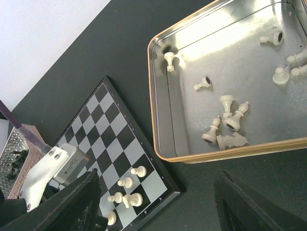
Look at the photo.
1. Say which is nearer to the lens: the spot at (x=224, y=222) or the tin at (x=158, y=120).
The spot at (x=224, y=222), it seems.
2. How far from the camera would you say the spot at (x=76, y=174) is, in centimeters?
About 22.2cm from the camera.
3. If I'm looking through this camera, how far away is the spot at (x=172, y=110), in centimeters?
It's 28.9cm away.
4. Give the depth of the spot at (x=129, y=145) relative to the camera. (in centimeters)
I'd say 30.8cm.
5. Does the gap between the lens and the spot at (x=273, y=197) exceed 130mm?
yes
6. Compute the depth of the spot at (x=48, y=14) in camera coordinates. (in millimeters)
Close to 532mm.
